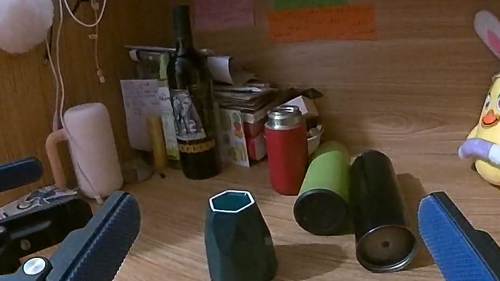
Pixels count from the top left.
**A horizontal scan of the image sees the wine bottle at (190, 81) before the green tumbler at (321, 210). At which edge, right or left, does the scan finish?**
right

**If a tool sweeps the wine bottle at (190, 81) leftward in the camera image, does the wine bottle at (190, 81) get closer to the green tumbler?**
no

